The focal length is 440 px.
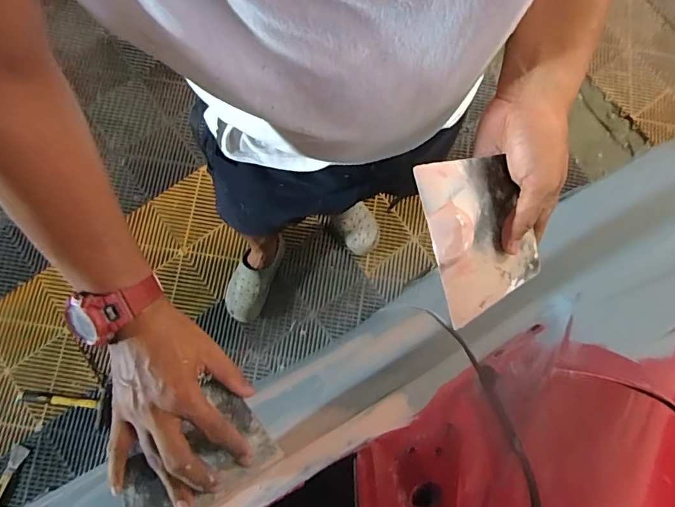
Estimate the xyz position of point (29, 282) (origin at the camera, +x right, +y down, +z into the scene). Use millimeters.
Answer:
(-956, 89, 1354)

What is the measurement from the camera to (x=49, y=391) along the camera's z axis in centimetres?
127.7

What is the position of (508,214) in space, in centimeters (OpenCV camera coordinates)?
(15.0, -3.5, 39.4)

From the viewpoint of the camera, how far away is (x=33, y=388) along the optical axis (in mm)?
1262

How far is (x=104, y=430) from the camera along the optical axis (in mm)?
1264

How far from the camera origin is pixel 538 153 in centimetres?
35.5

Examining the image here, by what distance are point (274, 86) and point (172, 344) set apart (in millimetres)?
244

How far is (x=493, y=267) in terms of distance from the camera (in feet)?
1.313

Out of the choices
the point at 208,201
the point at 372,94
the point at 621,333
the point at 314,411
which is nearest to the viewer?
the point at 372,94

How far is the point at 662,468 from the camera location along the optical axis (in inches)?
11.37

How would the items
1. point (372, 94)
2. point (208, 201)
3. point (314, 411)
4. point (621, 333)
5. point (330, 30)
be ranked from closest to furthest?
1. point (330, 30)
2. point (372, 94)
3. point (621, 333)
4. point (314, 411)
5. point (208, 201)

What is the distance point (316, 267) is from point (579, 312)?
101.3 cm

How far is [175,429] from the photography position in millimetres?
383

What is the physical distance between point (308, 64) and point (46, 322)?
136.0 centimetres

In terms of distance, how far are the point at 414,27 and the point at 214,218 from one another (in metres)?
1.207

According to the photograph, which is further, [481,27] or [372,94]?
[372,94]

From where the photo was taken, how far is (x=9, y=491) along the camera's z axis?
1203mm

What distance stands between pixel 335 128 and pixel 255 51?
0.102 m

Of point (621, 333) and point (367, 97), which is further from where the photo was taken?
point (621, 333)

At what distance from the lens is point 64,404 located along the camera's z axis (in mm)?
1276

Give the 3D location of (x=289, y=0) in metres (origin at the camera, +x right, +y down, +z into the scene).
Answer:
(-0.029, -0.150, 0.254)

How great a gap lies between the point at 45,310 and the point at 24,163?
1239 mm

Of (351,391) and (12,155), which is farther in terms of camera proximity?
(351,391)
